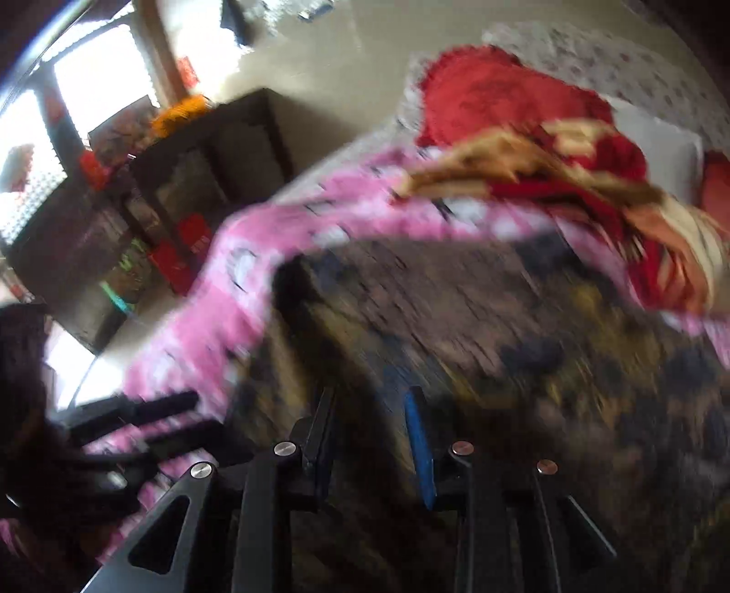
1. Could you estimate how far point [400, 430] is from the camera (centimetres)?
13.1
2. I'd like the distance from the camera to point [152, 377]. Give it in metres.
0.219
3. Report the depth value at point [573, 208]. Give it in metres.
0.156
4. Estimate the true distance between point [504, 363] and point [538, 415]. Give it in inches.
1.2
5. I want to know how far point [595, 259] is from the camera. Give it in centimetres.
14.4
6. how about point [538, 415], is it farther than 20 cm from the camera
No
